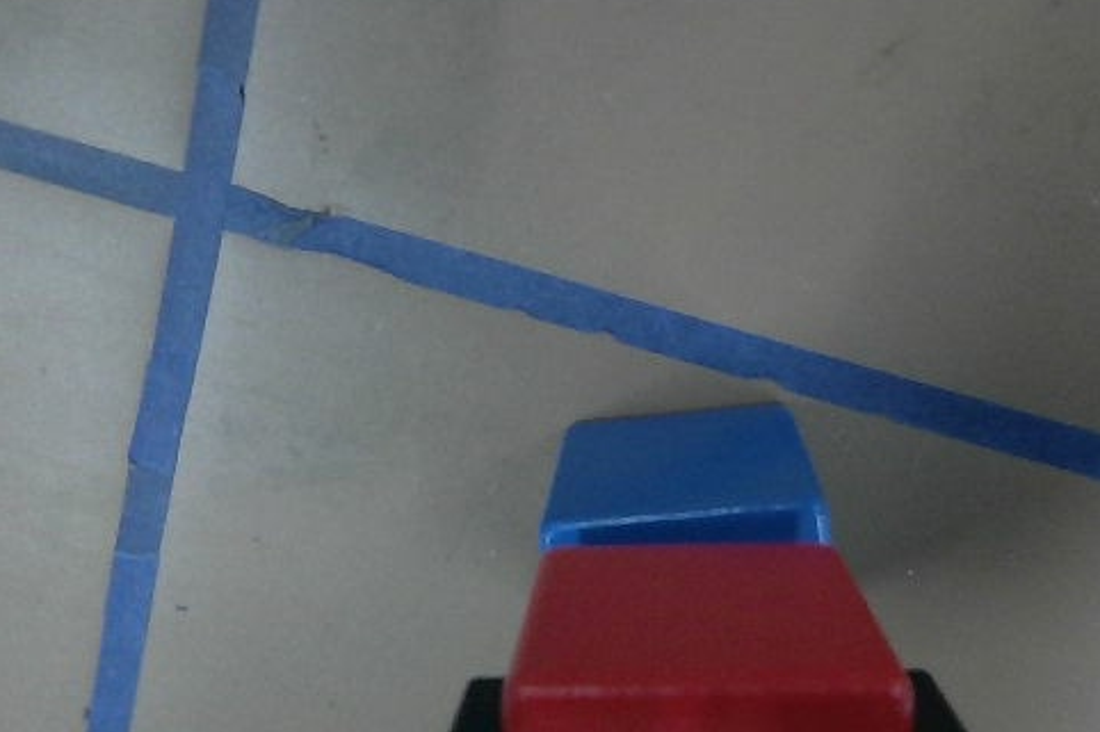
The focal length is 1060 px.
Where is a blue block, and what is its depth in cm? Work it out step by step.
Location: (710, 475)
Edges: (556, 478), (814, 474)
Span in pixels = √((814 − 556)² + (478 − 474)²) = 258 px
Physical span ≈ 4.8 cm
Depth = focal length × physical span ÷ span in pixels = 1060 × 4.8 ÷ 258 = 19.7 cm
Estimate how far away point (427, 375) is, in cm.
22.5
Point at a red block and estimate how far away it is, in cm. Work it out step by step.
Location: (710, 701)
Edges: (505, 720), (911, 720)
Span in pixels = 911 − 505 = 406 px
Physical span ≈ 4.9 cm
Depth = focal length × physical span ÷ span in pixels = 1060 × 4.9 ÷ 406 = 12.8 cm
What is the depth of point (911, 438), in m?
0.23
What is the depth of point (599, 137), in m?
0.21
